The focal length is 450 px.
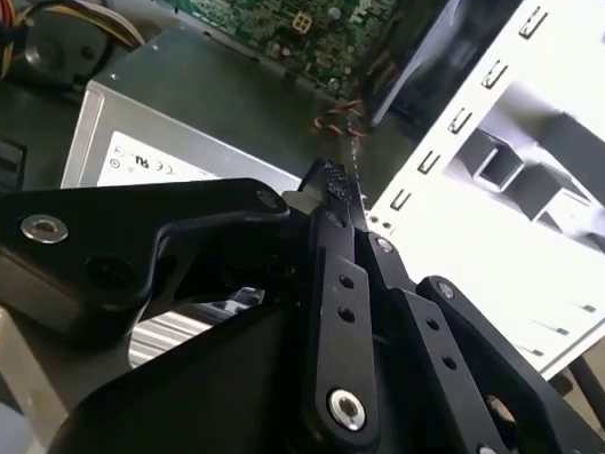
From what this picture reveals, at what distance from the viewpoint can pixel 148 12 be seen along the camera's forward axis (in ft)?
1.050

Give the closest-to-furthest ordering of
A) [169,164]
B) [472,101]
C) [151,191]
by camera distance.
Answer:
[151,191] → [472,101] → [169,164]

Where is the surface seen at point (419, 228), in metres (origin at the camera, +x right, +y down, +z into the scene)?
(0.109, 0.001, 0.421)

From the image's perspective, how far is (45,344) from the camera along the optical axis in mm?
67

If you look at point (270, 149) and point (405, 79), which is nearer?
point (405, 79)

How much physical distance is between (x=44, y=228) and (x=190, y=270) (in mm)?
32

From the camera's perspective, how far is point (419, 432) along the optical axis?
74mm

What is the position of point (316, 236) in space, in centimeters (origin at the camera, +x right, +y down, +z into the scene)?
(0.3, 0.2, 11.1)

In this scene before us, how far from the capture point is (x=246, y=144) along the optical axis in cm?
22.3

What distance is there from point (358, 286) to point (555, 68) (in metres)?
0.327

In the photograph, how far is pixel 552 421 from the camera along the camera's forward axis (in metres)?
0.082

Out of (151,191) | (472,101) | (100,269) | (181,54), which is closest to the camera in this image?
(100,269)

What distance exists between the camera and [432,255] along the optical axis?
0.439m

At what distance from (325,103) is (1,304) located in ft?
0.963

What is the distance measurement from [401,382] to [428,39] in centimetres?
14.9

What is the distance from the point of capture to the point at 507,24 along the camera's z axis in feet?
0.537

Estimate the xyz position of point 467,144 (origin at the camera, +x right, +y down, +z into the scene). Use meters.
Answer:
(0.136, -0.068, 0.367)

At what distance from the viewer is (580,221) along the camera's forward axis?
1.339 ft

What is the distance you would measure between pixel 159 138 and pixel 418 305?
15.9cm

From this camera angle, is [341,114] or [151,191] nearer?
[151,191]

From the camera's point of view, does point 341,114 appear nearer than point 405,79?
No

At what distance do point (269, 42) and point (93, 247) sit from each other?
0.283 meters

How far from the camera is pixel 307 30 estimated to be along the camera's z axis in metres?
0.310
